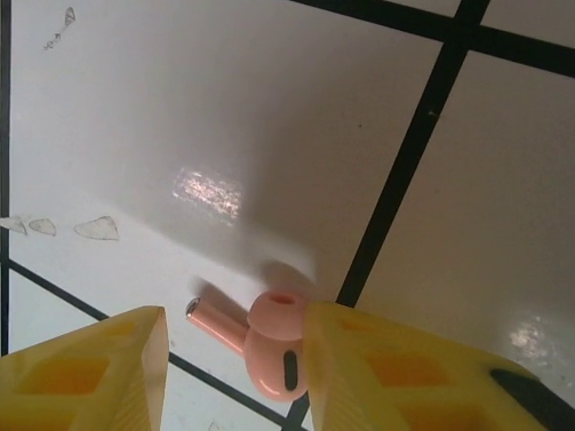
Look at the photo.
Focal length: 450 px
1. aligned with the earbud at [269, 345] within 3 cm? True or false?
True.
